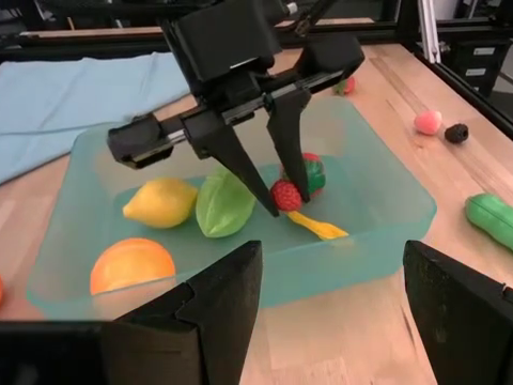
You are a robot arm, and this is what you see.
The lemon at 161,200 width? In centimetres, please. roughly 4.7 centimetres
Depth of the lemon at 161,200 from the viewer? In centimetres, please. 28.3 centimetres.
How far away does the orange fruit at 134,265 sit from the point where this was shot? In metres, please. About 0.214 metres from the camera.
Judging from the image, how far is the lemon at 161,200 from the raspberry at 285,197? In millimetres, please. Approximately 109 millimetres.
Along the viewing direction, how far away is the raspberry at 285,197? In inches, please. Approximately 9.9 inches.
